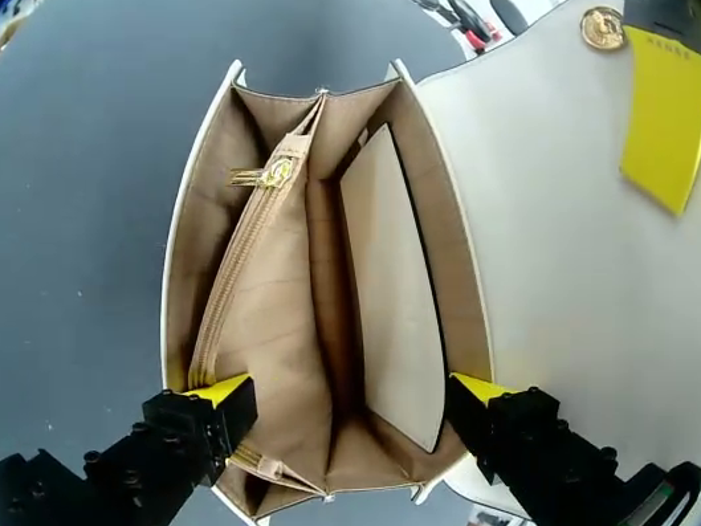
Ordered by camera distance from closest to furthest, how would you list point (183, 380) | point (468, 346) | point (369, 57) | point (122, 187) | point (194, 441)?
point (194, 441) < point (183, 380) < point (468, 346) < point (122, 187) < point (369, 57)

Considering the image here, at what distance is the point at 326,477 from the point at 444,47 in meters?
0.592

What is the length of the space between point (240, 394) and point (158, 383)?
0.096 m

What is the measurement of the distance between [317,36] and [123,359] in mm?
326

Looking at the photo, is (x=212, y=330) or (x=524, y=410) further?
(x=212, y=330)

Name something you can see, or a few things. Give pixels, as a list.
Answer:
- pale flat divider (390,292)
- round gold clasp (602,28)

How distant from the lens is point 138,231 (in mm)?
134

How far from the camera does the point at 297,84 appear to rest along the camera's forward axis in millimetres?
205

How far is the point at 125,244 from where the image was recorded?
12.8 cm

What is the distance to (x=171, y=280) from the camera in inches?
3.08

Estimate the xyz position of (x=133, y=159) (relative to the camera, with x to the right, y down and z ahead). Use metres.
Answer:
(-0.139, -0.068, 0.131)

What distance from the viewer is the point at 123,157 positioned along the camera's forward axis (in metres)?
0.127

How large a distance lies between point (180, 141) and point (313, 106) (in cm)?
10.5

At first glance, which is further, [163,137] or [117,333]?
[163,137]

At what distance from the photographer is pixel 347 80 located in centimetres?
23.7

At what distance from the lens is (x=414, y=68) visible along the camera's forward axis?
307mm

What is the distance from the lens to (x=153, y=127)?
0.138 m

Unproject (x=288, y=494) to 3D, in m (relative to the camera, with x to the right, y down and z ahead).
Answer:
(-0.027, 0.099, 0.087)
